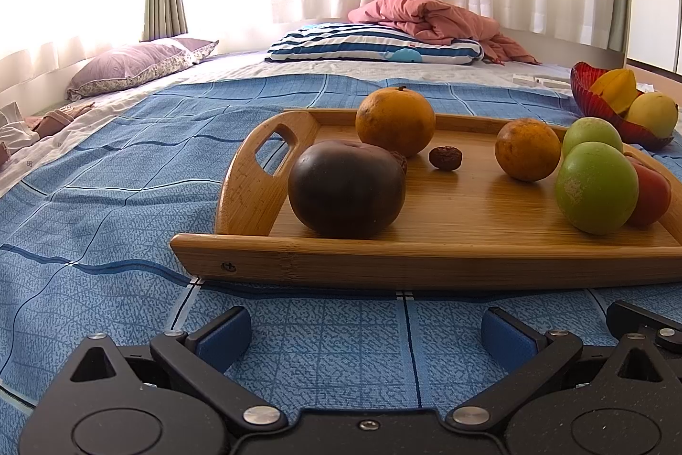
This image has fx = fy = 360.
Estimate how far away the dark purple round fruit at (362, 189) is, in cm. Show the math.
Physical size ≈ 6.1 cm
Edge pixels: (288, 189), (404, 189)
Size in pixels = 404 - 288 = 116 px
Distance from the camera = focal length * physical size / size in pixels = 360 * 6.1 / 116 = 18.9 cm
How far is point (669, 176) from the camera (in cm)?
23.0
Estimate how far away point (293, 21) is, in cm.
141.5
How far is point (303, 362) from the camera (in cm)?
13.1
